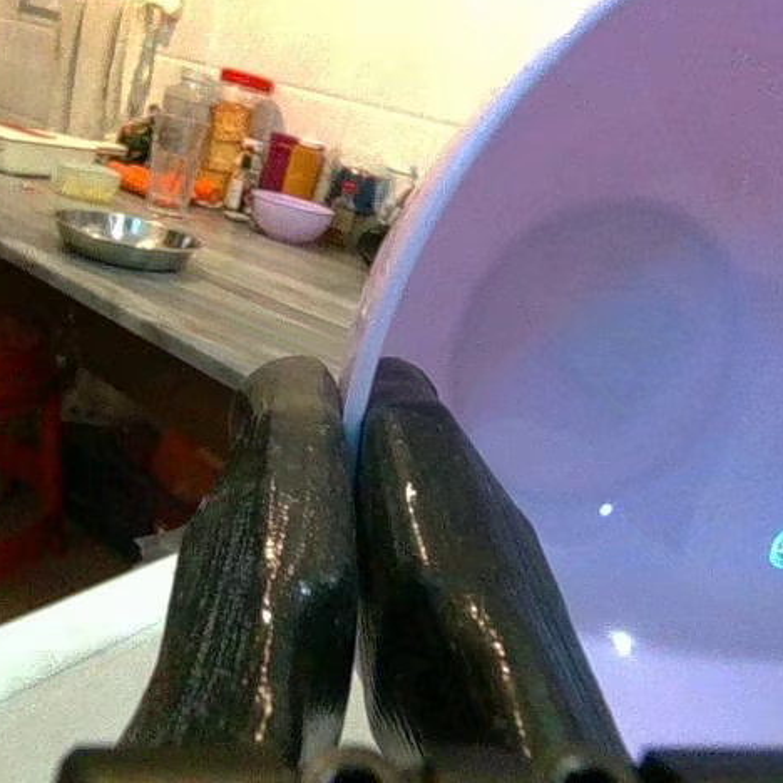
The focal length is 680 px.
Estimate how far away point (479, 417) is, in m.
0.127
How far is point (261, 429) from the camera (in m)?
0.072
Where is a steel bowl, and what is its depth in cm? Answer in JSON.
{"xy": [156, 251], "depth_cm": 67.2}
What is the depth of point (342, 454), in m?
0.070
